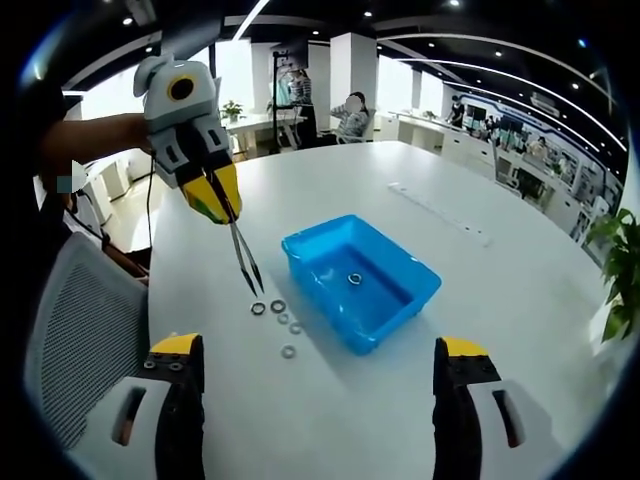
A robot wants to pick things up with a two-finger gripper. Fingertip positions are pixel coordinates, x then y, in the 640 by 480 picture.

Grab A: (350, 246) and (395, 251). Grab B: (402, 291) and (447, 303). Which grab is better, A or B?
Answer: B

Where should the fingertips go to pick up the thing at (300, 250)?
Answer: [[294, 293], [328, 286]]

